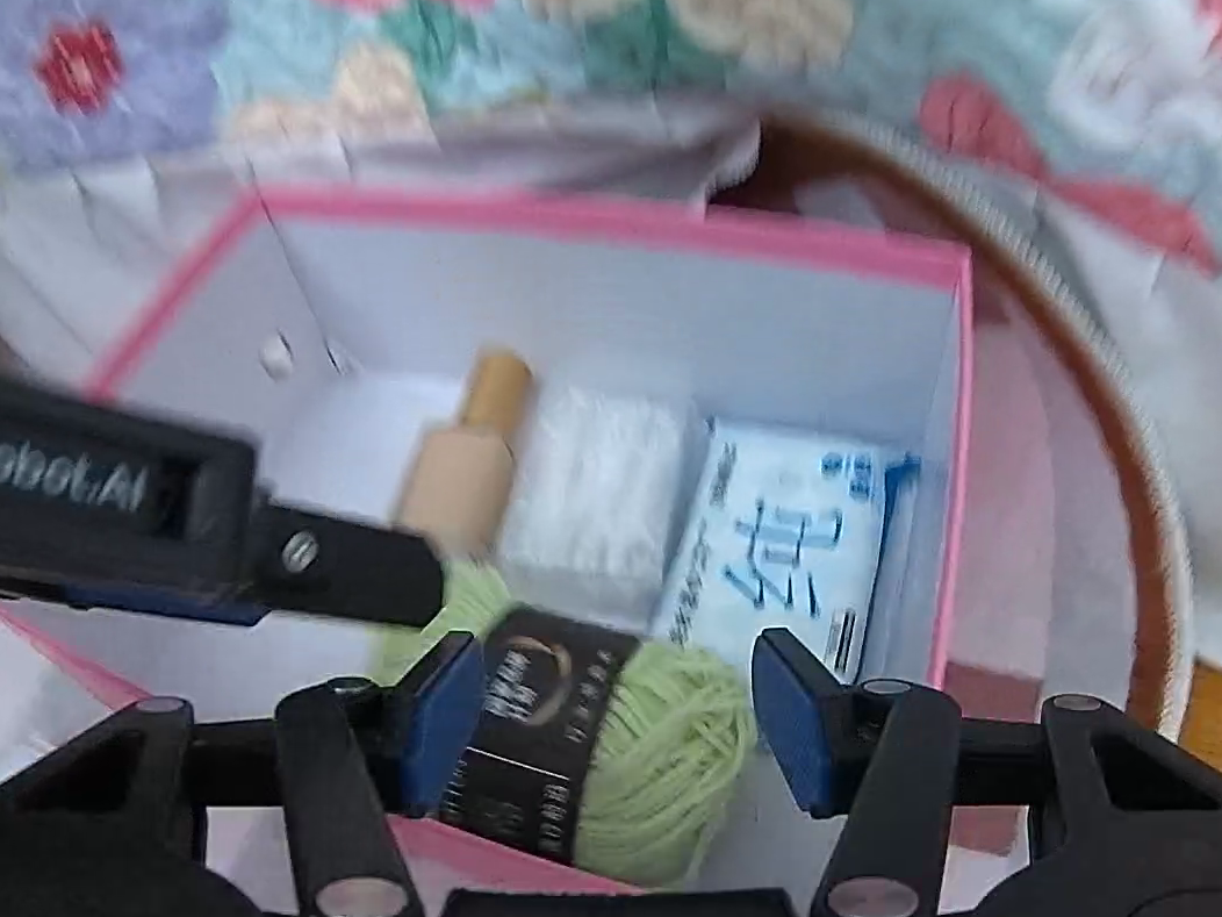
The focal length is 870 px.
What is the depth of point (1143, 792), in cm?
7.2
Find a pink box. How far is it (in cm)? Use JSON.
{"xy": [324, 324], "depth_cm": 38.2}
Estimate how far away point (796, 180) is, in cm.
34.0
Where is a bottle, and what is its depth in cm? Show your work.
Location: (453, 496)
Endpoints: (426, 433), (514, 468)
Apparent span = √((514 − 426)² + (468 − 433)²) = 95 px
Physical span ≈ 3.7 cm
Depth = focal length × physical span / apparent span = 870 × 3.7 / 95 = 33.9 cm
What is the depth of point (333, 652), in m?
0.312
